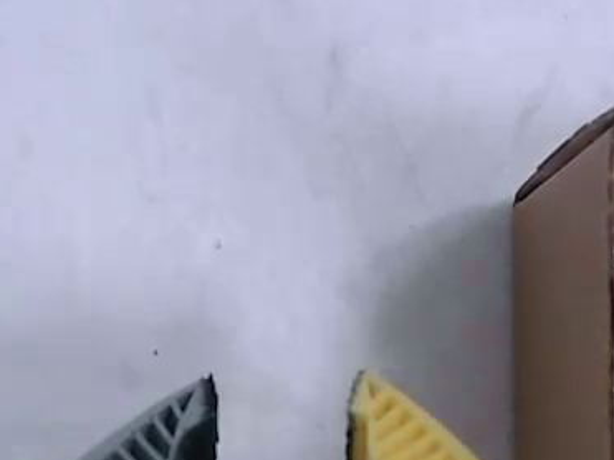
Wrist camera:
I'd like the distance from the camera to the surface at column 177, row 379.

0.149 m

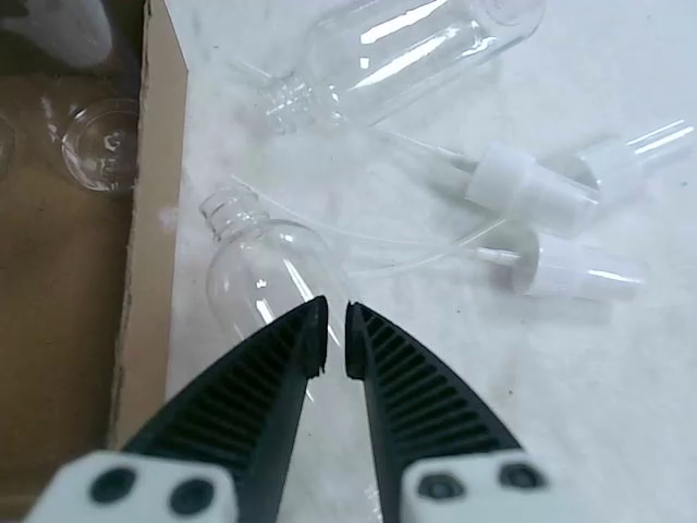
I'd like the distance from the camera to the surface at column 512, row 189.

0.187 m

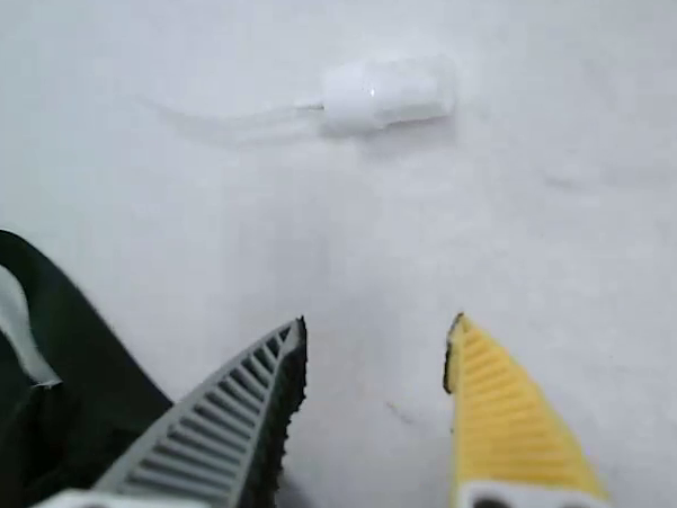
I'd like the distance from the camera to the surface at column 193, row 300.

0.248 m

